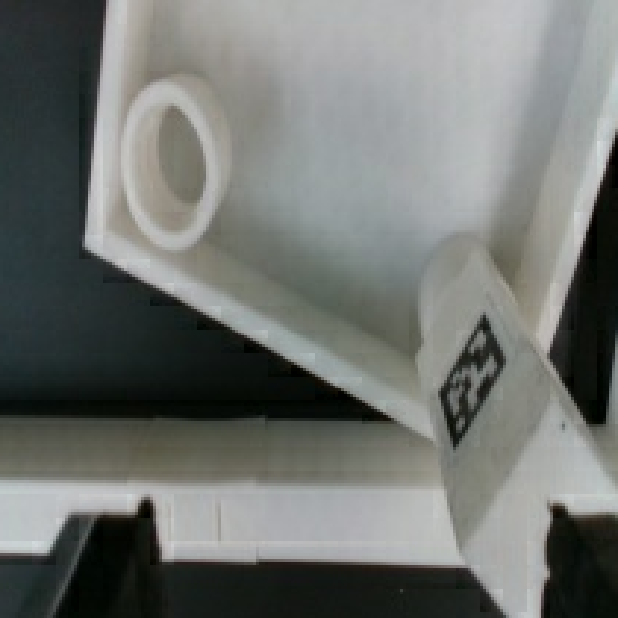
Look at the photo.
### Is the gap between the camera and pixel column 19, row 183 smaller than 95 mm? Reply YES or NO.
NO.

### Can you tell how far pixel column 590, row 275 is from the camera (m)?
0.191

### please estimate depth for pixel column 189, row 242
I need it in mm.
164

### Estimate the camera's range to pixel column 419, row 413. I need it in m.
0.176

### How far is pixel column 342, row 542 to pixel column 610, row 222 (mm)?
131

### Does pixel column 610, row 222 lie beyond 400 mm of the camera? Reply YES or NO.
NO.

